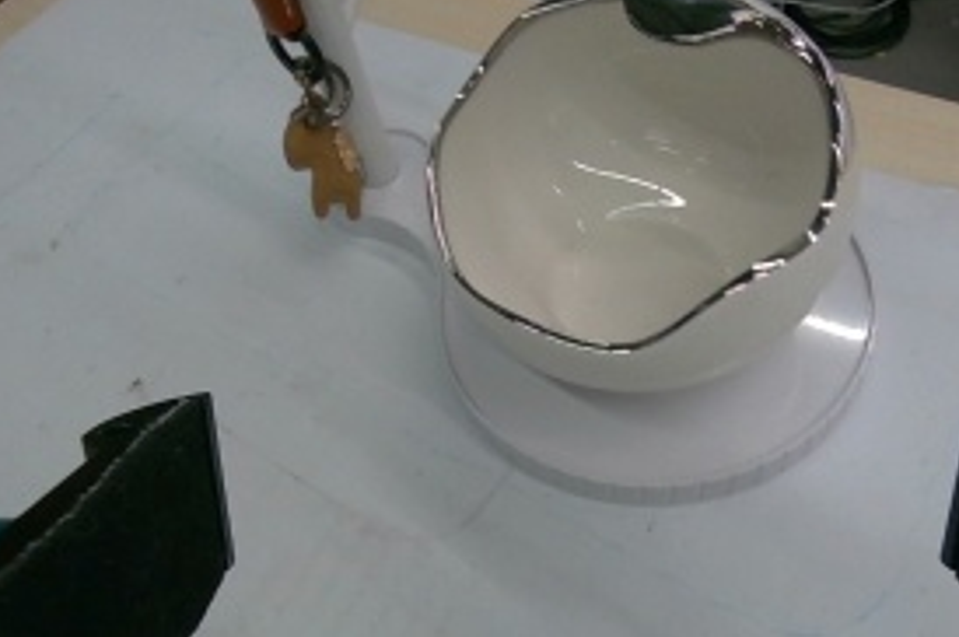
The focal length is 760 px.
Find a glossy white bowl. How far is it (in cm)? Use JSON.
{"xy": [642, 169], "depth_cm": 29.4}
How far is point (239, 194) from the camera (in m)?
0.384
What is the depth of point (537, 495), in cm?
27.7
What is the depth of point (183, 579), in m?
0.081
